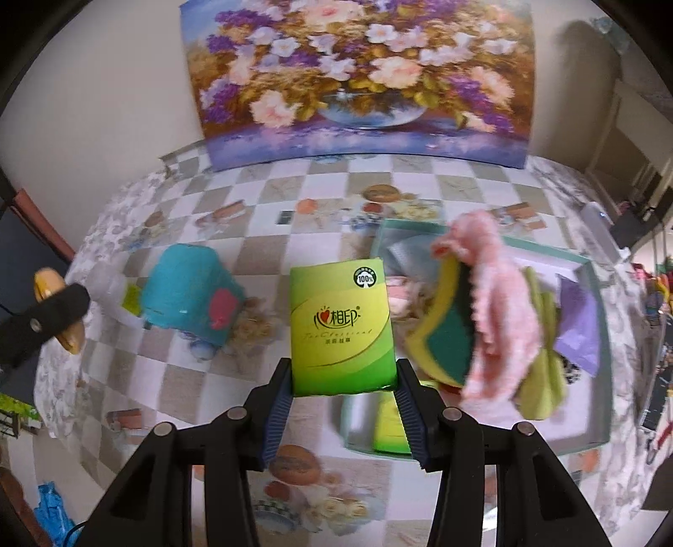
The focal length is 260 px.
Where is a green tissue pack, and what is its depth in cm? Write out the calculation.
Position in the image: (342, 328)
Opposite edges: (336, 262), (345, 393)
Apparent size = sqrt((345 - 336)^2 + (393 - 262)^2) = 131 px
Real size: about 6.2 cm
Distance from the camera = focal length * real size / apparent size = 260 * 6.2 / 131 = 12.3 cm
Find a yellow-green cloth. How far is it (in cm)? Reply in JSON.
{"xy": [543, 375], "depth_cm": 16.4}
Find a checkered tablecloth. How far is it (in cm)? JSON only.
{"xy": [261, 236], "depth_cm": 32.7}
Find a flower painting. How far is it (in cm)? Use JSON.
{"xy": [362, 80], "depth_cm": 29.1}
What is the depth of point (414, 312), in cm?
21.9
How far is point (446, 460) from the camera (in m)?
0.06
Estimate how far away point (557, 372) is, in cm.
16.4
